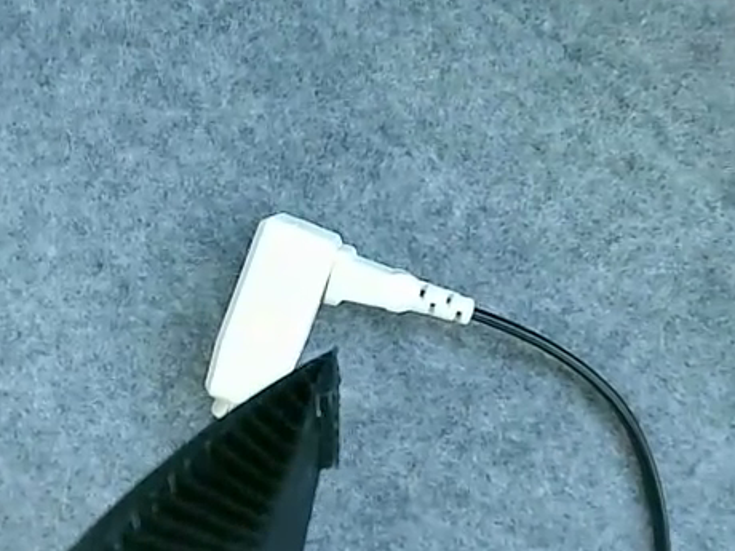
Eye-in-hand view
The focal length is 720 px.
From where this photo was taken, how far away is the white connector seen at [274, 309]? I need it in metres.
0.176 metres
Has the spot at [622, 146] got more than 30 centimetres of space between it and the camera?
no
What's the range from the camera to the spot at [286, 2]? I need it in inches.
7.8 inches
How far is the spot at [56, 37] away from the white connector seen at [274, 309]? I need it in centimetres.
10.2 centimetres
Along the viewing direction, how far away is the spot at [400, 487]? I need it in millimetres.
203 millimetres
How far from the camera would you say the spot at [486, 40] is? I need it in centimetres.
19.2 centimetres
